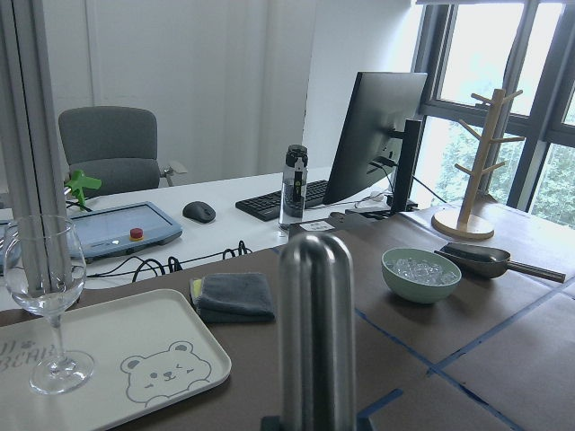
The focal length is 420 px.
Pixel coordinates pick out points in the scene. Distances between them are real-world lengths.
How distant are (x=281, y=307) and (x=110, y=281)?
0.787 m

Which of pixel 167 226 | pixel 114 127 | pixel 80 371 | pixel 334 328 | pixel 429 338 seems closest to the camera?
pixel 334 328

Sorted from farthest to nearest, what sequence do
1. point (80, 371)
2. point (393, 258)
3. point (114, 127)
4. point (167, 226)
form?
point (114, 127) → point (167, 226) → point (393, 258) → point (80, 371)

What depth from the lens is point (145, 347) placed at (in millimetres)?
553

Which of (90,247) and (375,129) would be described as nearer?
(90,247)

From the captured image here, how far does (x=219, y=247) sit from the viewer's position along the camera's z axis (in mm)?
1012

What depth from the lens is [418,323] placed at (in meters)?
0.662

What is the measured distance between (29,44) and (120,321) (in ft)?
1.216

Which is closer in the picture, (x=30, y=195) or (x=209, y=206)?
(x=30, y=195)

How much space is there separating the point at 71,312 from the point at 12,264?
0.629 ft

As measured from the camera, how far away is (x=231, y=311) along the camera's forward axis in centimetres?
63.2

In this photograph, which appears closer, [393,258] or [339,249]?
[339,249]

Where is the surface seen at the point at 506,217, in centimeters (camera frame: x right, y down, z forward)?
(60.8, -0.1, 116.3)

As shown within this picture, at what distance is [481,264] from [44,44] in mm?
778

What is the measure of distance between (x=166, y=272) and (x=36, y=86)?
0.480 m

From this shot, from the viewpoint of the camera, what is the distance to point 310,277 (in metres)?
0.108

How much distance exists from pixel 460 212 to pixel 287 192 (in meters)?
0.449

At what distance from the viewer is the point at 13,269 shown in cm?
42.7

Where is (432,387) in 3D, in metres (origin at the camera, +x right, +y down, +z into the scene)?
(0.185, 0.217, 0.535)

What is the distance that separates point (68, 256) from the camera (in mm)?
452

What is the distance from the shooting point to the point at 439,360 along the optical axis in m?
0.584

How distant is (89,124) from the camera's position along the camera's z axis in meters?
1.666

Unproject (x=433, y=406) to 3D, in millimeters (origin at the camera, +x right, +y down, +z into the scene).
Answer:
(176, 228, 505)
